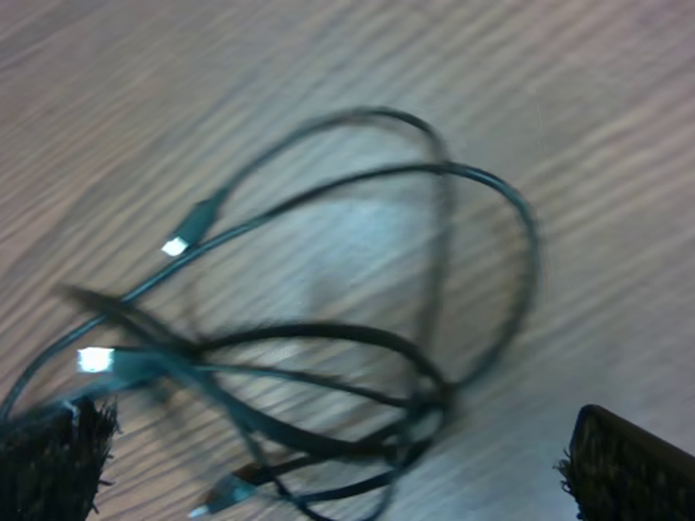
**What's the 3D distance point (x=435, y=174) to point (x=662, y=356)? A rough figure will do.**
Roughly 14 centimetres

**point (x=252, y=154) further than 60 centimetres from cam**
No

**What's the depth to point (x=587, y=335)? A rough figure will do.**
Roughly 22 centimetres

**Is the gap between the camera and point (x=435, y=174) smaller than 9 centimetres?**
No

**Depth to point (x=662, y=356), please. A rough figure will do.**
Roughly 22 centimetres

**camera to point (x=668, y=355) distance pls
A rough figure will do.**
Roughly 22 centimetres

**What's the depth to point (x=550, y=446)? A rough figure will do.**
Roughly 23 centimetres

